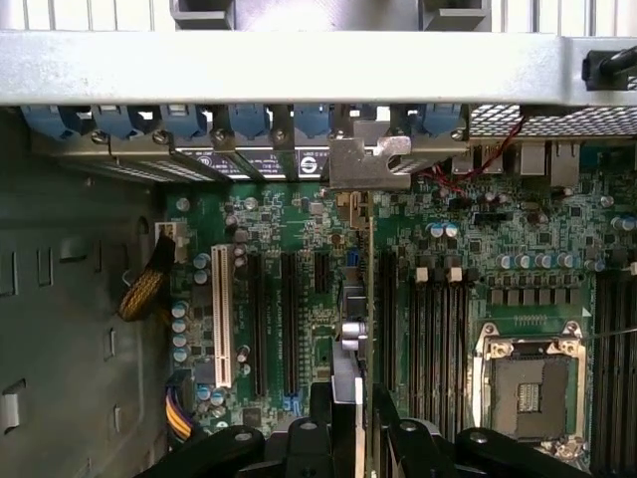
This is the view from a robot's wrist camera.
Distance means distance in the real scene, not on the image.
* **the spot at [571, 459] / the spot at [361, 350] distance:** 8.7 in
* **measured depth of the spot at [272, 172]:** 8.1 in
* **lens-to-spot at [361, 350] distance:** 5.3 in
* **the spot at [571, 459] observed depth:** 10.0 in
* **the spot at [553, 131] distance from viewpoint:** 7.9 in
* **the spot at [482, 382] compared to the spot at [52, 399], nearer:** the spot at [52, 399]
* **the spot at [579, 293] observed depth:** 9.8 in
